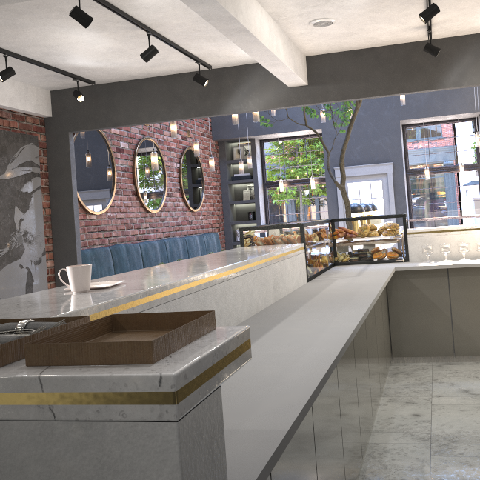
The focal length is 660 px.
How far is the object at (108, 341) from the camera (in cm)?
121.0
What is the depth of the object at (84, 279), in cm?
244.7
